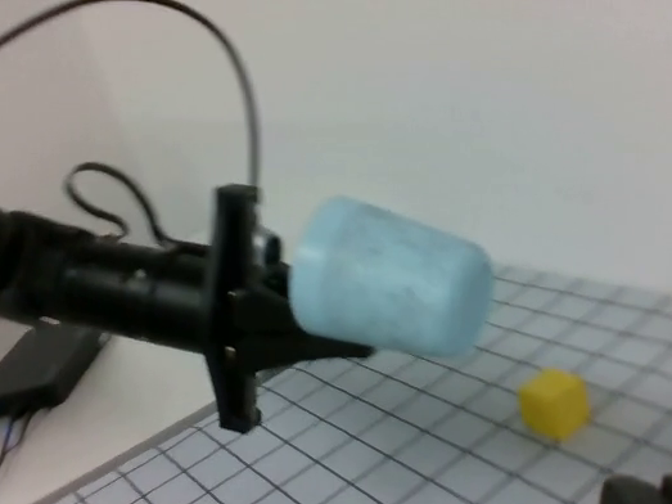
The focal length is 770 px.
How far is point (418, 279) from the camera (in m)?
0.351
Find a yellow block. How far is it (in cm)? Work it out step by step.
Pixel: (554, 400)
Endpoints: (527, 425), (582, 381)
Size in pixels = sqrt((582 - 527)^2 + (425 - 381)^2) = 70 px
Physical size ≈ 5.0 cm
Depth = focal length * physical size / size in pixels = 770 * 5.0 / 70 = 55.0 cm
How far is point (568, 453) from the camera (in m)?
0.521
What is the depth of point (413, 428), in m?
0.590
